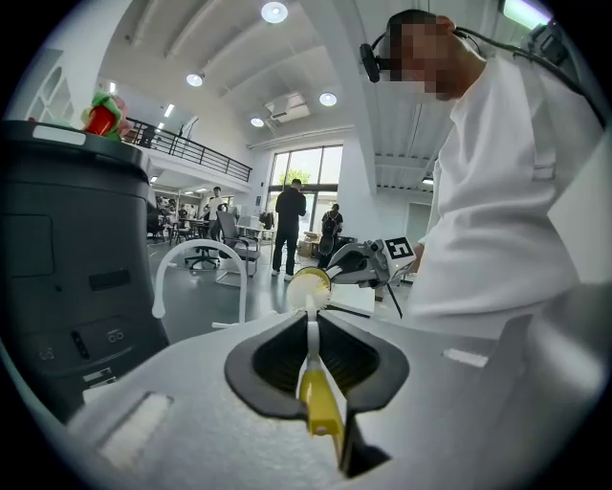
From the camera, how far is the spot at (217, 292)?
Roughly 1.52 m.
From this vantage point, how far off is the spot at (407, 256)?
Roughly 0.27 m.
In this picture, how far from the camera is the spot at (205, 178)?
Roughly 4.33 m.
